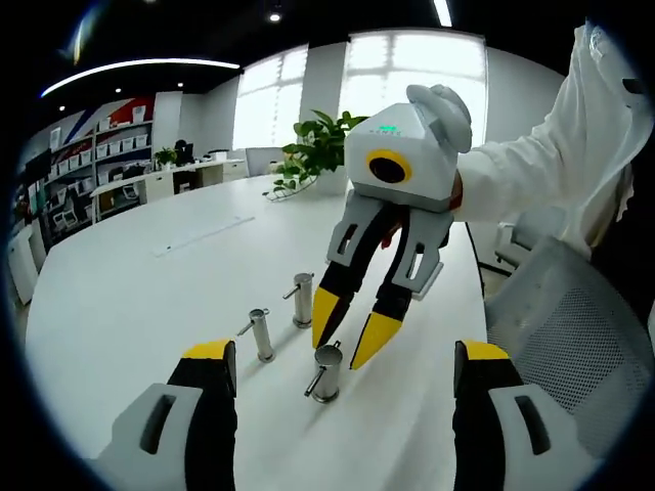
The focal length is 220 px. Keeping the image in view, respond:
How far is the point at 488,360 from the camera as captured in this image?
2.88 inches

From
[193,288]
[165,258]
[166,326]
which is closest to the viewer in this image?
[166,326]

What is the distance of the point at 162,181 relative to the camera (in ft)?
6.315

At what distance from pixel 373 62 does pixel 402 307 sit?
3072mm

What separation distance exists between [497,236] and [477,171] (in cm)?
205.4

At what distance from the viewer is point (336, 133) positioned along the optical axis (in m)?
0.797

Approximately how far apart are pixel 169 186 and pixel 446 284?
304.3 centimetres

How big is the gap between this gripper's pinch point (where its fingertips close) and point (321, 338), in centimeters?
4.5

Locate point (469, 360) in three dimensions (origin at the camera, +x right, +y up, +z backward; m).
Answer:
(0.060, -0.053, -0.078)

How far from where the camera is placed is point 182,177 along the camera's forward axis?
3.054 meters

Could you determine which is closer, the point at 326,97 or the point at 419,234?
the point at 419,234

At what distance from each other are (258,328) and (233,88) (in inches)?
200.65

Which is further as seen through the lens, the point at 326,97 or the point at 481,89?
the point at 326,97

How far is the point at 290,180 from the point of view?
75.1 cm

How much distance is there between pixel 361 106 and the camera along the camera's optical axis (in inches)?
90.46

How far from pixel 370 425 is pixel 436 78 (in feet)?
9.463

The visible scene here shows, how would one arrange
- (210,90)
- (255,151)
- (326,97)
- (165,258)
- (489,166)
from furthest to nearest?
1. (210,90)
2. (326,97)
3. (255,151)
4. (165,258)
5. (489,166)

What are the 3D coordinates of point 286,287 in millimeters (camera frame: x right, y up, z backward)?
(-81, -59, -307)

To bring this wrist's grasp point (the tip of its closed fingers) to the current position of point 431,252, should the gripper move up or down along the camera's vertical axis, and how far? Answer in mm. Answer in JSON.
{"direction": "up", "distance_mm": 56}

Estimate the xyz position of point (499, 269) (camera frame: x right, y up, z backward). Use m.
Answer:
(1.785, -0.245, -1.955)

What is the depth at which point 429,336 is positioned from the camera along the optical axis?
24.4cm

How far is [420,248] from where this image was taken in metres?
0.149

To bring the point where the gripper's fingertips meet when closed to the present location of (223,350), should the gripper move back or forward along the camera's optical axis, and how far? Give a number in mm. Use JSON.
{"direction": "back", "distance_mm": 27}

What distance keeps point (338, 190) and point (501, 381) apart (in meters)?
0.874

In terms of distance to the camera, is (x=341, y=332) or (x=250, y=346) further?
(x=341, y=332)

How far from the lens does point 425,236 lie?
145 mm

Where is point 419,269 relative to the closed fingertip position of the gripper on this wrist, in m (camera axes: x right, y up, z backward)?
(0.049, 0.044, -0.025)
